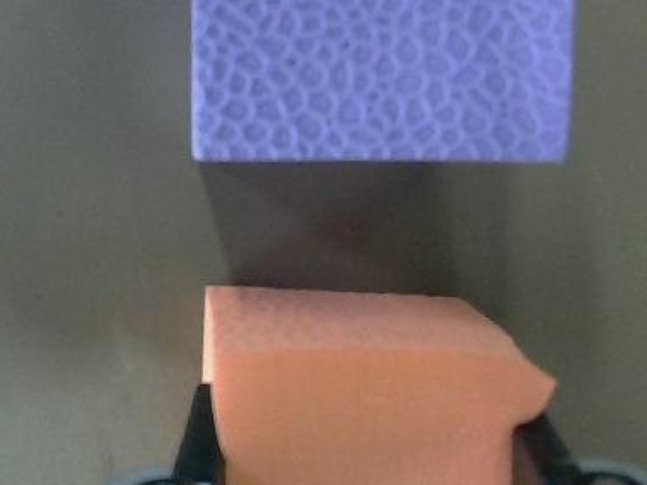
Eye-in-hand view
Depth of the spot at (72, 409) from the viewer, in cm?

Estimated at 17.9 cm.

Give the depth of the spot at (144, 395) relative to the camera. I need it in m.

0.181 m.

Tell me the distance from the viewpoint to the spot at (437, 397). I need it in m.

The depth is 0.131 m.

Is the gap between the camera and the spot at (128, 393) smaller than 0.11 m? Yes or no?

No.

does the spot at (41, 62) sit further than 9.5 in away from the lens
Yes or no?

No.

